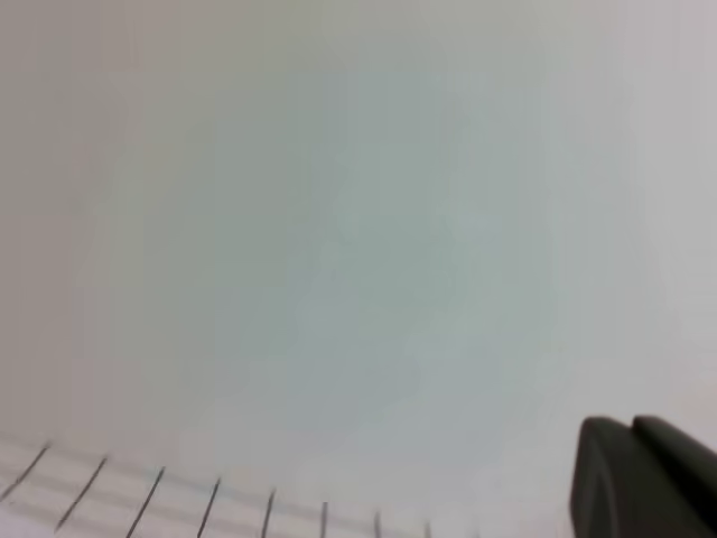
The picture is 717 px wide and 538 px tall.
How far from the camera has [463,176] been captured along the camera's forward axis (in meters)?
0.52

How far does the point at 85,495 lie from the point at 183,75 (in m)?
0.32

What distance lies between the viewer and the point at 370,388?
0.57 metres

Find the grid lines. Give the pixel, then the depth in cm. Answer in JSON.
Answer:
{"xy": [168, 499], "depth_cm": 54.0}

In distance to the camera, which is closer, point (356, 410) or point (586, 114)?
point (586, 114)

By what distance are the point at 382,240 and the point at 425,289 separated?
0.05 m

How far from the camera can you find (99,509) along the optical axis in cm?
50.4

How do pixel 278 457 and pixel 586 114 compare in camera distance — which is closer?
pixel 586 114

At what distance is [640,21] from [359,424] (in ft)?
1.21

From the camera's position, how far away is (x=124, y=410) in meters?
0.56

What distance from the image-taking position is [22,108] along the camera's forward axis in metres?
0.51

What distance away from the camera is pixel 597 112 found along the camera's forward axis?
48.7 cm

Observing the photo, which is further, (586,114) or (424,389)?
(424,389)

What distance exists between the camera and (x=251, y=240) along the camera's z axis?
1.744 ft

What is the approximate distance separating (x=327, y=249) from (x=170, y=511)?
0.23m

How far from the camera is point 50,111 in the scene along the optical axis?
1.676 feet

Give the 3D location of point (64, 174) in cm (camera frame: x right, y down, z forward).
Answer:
(-21.4, -8.7, 52.1)

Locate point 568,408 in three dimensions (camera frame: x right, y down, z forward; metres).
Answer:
(0.184, 0.099, 0.566)
